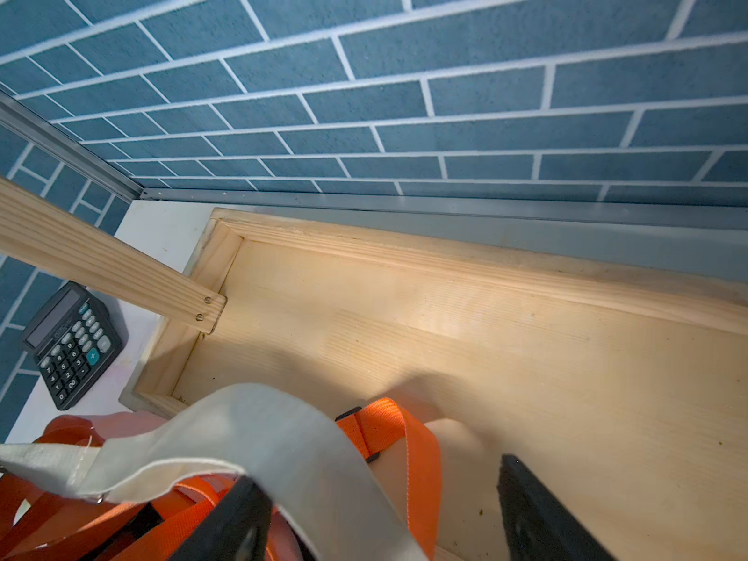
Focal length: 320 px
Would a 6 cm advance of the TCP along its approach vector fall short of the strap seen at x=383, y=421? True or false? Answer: true
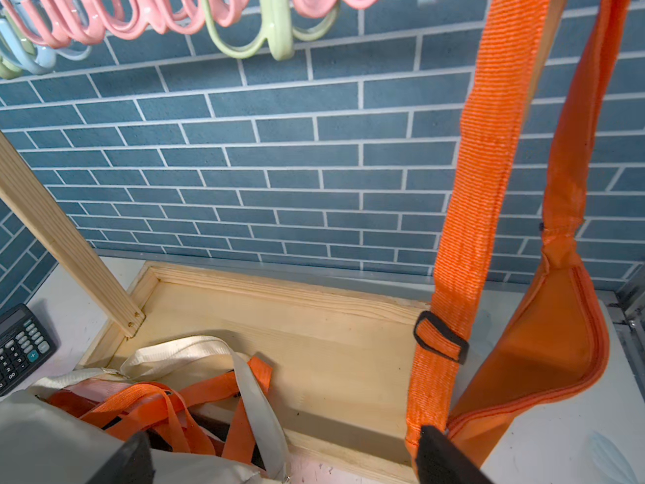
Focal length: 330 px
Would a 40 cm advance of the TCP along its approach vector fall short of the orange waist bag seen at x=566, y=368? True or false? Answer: false
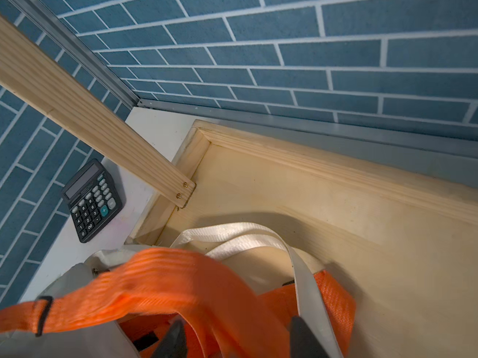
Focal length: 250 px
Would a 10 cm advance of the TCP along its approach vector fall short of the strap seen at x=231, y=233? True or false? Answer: true
